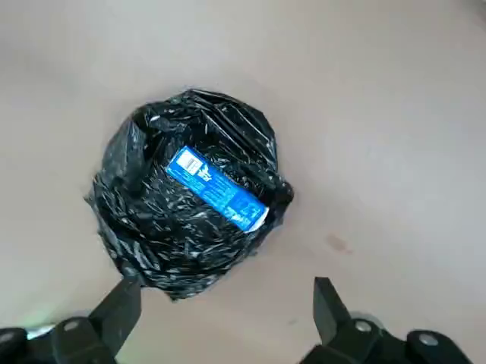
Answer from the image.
**Could you tell me whether the blue cookie pack at (219, 188) would fit into a gap 5in wide?**
yes

**Estimate the camera's range to the black bag at (152, 219). Measure in inches. Roughly is fine.**
Around 22in.

**The blue cookie pack at (219, 188) length? Measure in inches. Roughly is fine.**
7in.

**please estimate depth for the blue cookie pack at (219, 188)
Measure in inches. Roughly is fine.**
About 19in from the camera.

